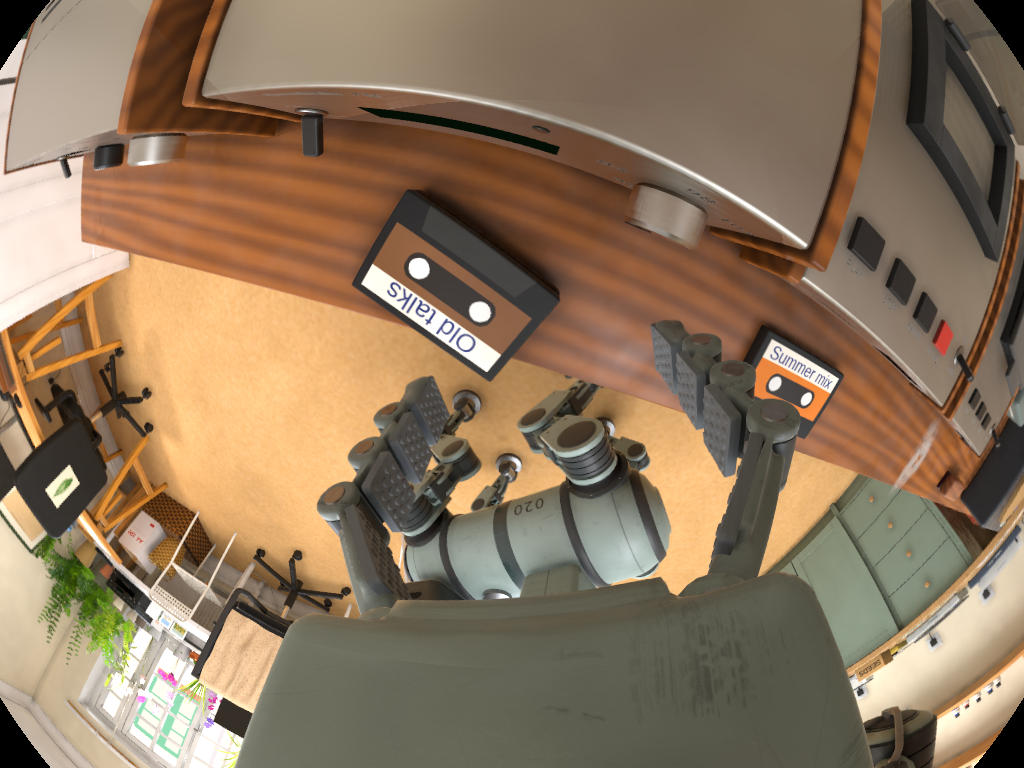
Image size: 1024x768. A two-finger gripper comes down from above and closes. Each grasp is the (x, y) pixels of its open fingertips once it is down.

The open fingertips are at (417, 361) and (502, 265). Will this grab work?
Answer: No

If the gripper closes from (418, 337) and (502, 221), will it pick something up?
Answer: Yes

